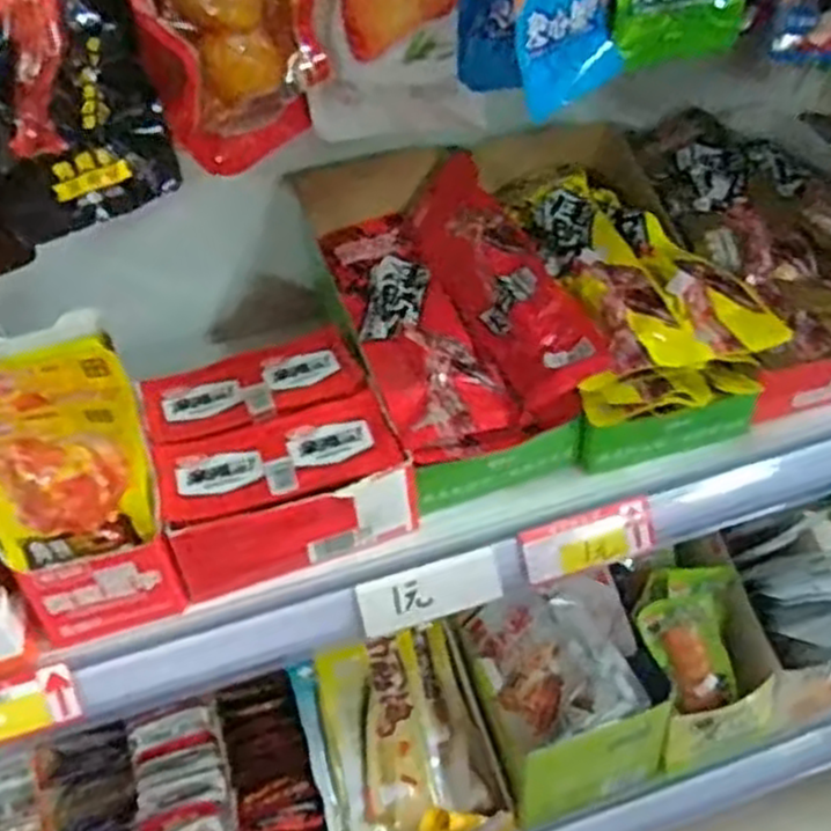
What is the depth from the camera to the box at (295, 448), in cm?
58.0
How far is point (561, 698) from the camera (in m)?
0.692
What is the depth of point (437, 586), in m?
0.547
